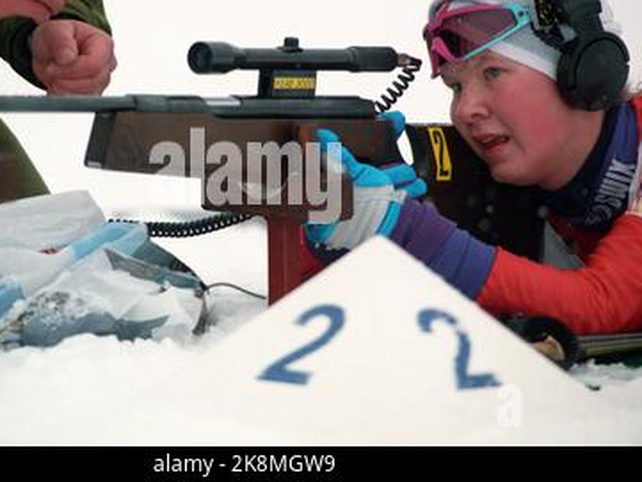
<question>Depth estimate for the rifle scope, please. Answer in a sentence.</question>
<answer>The rifle scope sits about 1.55 meters away.</answer>
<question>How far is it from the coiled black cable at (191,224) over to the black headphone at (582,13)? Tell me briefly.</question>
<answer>About 0.50 meters apart.</answer>
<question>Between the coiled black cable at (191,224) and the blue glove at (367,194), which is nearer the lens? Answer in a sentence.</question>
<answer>That's the blue glove.</answer>
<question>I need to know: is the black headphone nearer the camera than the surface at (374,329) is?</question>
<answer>no</answer>
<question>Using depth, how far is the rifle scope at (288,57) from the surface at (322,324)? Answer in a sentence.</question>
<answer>It's about 0.33 meters.</answer>
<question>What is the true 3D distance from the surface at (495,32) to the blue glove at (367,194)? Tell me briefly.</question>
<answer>approx 0.26 meters</answer>
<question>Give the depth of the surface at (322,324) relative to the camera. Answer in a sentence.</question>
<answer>I'd say 1.30 meters.</answer>
